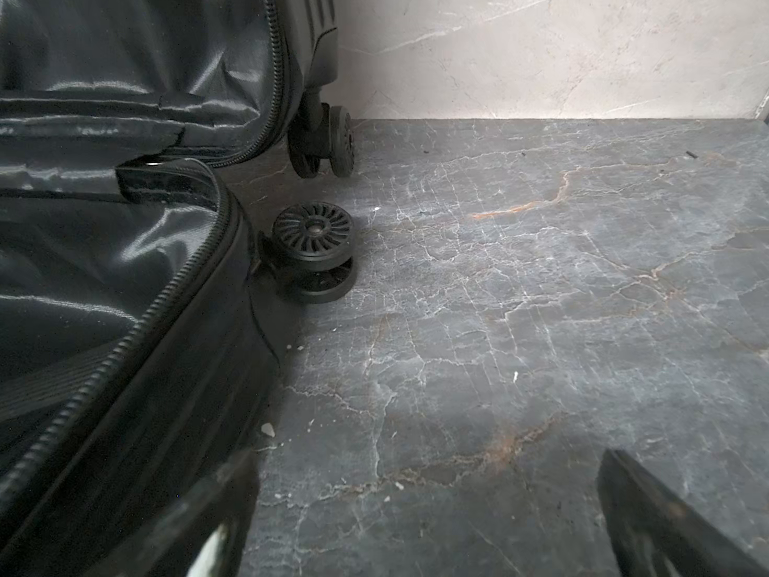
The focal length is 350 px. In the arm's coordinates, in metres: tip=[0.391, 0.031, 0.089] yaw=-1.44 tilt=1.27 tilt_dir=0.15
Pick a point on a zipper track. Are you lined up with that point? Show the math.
Zipper track: at (31, 460)
Spot straight below the gripper: (446, 535)
Offset right in the picture ≈ -0.091 m
Offset up in the picture ≈ -0.006 m (as if seen from straight overhead; perspective puts the point's pixel above the landing spot)
Picture right, in the arm's axes = (cos(yaw), sin(yaw)) = (cos(-1.44), sin(-1.44)) = (0.130, -0.991)
Picture up, in the arm's axes = (-sin(yaw), cos(yaw)) = (0.991, 0.130)
Move = offset right × picture right + offset up × picture up = -0.091 × (0.130, -0.991) + (-0.006) × (0.991, 0.130) = (-0.018, 0.089) m
Goal = tip + move = (0.391, 0.031) + (-0.018, 0.089) = (0.373, 0.120) m
Length of the move = √((-0.018)² + 0.089²) = 0.091 m
Lined up (within 0.02 m)? 0.091 ≥ 0.02, so no
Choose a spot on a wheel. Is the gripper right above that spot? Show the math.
Wheel: at (313, 227)
Spot straight below the gripper: (446, 535)
Offset right in the picture ≈ -0.082 m
Offset up in the picture ≈ 0.144 m
Picture right, in the arm's axes = (cos(yaw), sin(yaw)) = (cos(-1.44), sin(-1.44)) = (0.130, -0.991)
Picture up, in the arm's axes = (-sin(yaw), cos(yaw)) = (0.991, 0.130)
Move = offset right × picture right + offset up × picture up = -0.082 × (0.130, -0.991) + 0.144 × (0.991, 0.130) = (0.132, 0.100) m
Goal = tip + move = (0.391, 0.031) + (0.132, 0.100) = (0.523, 0.131) m
Length of the move = √(0.132² + 0.100²) = 0.166 m
Lined up (within 0.02 m)? 0.166 ≥ 0.02, so no
